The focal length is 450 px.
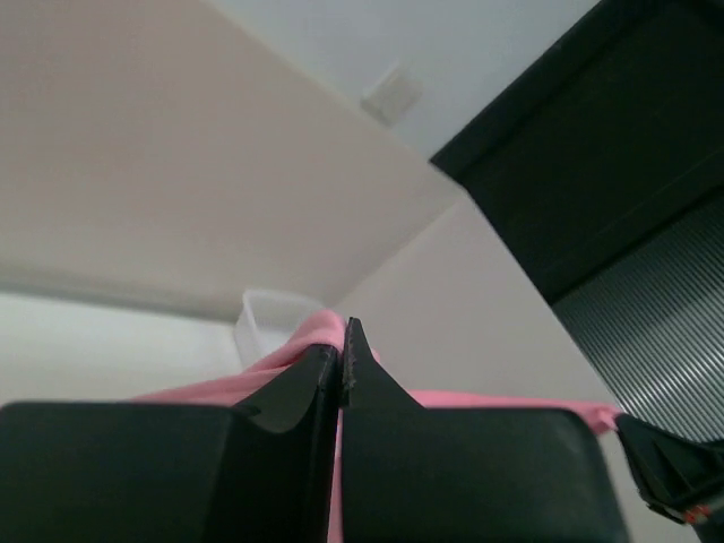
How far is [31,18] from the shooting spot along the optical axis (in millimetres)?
439

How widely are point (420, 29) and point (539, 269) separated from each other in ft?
1.909

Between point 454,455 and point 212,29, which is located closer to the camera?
point 454,455

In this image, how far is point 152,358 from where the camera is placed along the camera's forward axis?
810 millimetres

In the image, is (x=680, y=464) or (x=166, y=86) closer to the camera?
(x=680, y=464)

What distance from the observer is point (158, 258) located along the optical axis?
0.780 metres

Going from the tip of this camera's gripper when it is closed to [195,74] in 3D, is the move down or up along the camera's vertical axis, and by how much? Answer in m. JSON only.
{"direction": "up", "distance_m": 0.266}

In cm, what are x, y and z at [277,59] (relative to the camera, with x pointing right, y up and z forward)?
(-11.0, 28.2, 57.5)

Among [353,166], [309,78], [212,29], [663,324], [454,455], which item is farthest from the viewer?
[663,324]

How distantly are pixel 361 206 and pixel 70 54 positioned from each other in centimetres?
52.5

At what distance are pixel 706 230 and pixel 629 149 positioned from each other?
216mm

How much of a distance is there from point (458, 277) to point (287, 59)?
1.932 ft

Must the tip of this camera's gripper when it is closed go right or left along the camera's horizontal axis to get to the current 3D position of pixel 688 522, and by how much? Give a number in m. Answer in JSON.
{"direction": "right", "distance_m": 0.284}

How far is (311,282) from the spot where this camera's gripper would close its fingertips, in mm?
894

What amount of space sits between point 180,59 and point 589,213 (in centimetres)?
82.8

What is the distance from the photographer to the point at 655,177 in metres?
0.877

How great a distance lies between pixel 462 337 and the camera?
3.145 ft

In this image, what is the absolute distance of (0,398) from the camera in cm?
59.9

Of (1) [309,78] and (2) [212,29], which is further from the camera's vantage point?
(1) [309,78]

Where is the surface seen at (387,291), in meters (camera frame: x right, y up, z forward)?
(0.063, -0.039, 1.104)

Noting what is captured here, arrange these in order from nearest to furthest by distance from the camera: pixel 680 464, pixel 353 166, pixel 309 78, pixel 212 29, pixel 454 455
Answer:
1. pixel 454 455
2. pixel 680 464
3. pixel 212 29
4. pixel 309 78
5. pixel 353 166

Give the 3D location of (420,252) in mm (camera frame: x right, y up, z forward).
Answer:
(139, 55, 1065)

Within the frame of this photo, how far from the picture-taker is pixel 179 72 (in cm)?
53.6

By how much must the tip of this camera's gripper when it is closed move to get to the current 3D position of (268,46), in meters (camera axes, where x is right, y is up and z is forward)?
(-0.112, 0.306, 0.409)

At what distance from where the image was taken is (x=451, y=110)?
2.622 ft

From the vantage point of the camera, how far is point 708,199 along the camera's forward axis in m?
0.869

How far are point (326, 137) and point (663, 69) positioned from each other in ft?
2.303
